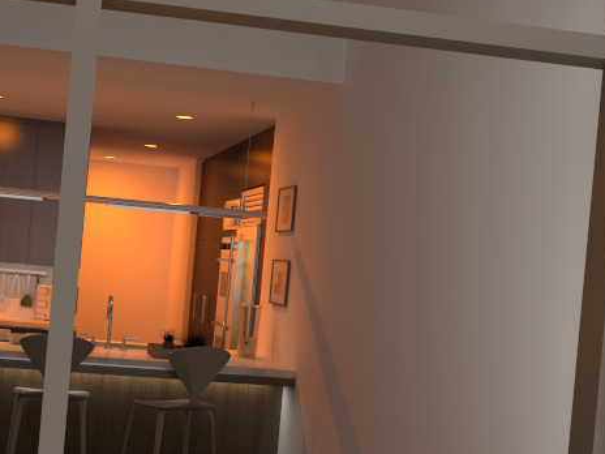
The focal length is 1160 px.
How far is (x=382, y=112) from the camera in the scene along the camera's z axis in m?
5.76

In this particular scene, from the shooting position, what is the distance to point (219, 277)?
10316 millimetres

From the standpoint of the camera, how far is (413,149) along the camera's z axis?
523 cm

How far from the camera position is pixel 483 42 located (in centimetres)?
317

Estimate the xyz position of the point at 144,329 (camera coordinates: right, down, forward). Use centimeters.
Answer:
(-188, 121, 1360)

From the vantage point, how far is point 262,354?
8.04 m

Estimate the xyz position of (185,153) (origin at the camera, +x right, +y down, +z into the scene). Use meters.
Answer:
(-1.18, -0.74, 11.65)

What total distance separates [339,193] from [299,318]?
1018mm

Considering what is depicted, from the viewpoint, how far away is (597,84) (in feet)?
11.7

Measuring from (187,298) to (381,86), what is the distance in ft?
21.8

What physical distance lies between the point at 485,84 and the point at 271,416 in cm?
345

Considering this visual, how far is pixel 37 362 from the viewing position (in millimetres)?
6535

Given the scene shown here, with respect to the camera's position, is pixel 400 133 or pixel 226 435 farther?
pixel 226 435

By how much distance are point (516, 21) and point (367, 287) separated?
74.0 inches

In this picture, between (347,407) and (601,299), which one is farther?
(347,407)

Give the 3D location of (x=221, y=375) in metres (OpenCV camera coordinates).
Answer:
(-0.49, 0.89, 6.93)

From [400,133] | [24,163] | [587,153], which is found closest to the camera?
[587,153]

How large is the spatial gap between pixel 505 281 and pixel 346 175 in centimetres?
232

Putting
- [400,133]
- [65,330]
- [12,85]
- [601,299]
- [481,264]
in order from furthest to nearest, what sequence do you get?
[12,85] → [400,133] → [481,264] → [601,299] → [65,330]

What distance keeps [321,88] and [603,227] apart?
3.63 m

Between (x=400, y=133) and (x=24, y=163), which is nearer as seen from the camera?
(x=400, y=133)

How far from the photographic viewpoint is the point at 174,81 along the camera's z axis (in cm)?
697

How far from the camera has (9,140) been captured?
376 inches
